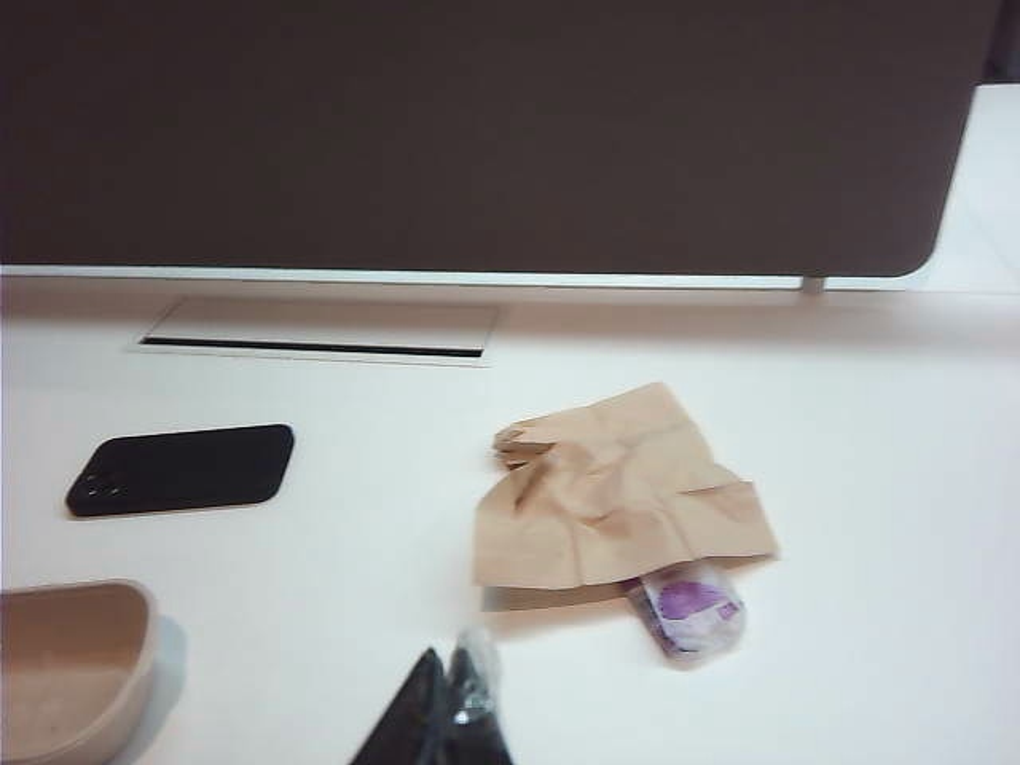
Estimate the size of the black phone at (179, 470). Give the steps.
Actual span ≈ 16.8 cm
Edges: (76, 479), (288, 461)
Span in pixels = √((288 - 76)² + (479 - 461)²) = 213 px
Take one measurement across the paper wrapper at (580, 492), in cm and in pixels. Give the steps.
Actual span ≈ 17.6 cm
Edges: (477, 511), (720, 467)
Span in pixels = √((720 - 477)² + (511 - 467)²) = 247 px
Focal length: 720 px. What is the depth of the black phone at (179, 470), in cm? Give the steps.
Distance from the camera = focal length × actual span / span in pixels = 720 × 16.8 / 213 = 56.8 cm
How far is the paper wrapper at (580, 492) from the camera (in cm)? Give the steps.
Distance from the camera = focal length × actual span / span in pixels = 720 × 17.6 / 247 = 51.3 cm
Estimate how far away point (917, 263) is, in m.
0.686
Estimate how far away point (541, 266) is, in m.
0.758
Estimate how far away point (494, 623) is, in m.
0.455
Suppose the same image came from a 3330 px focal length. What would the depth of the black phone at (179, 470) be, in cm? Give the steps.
Distance from the camera = focal length × actual span / span in pixels = 3330 × 16.8 / 213 = 262.6 cm
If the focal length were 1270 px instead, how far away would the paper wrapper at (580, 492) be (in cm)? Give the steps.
Distance from the camera = focal length × actual span / span in pixels = 1270 × 17.6 / 247 = 90.5 cm
